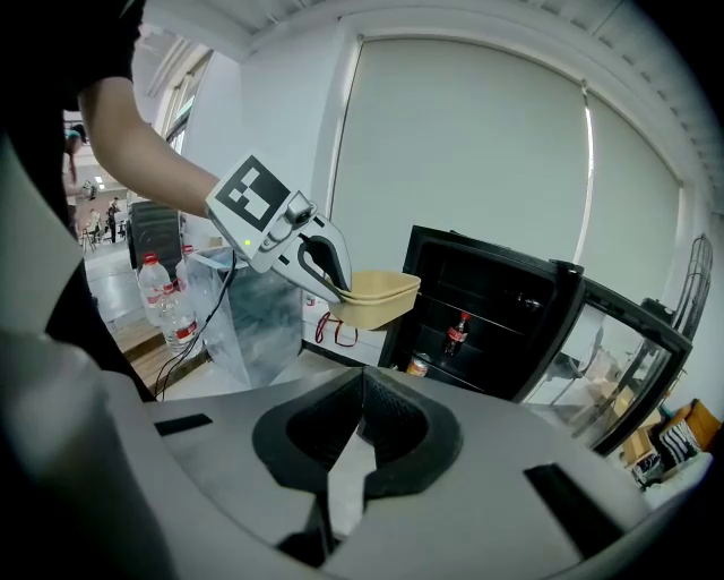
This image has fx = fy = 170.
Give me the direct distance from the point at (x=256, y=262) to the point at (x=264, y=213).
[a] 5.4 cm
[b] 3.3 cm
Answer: [a] 5.4 cm
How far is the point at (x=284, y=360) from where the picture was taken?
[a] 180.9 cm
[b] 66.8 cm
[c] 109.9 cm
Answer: [c] 109.9 cm
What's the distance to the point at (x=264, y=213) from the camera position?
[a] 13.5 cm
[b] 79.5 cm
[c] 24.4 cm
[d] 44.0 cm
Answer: [a] 13.5 cm
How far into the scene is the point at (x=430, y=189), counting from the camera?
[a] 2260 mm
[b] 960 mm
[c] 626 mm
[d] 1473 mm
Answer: [b] 960 mm
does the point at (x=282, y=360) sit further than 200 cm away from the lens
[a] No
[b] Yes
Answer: [a] No
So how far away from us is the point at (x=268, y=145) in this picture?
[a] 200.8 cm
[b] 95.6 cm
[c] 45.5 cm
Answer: [b] 95.6 cm
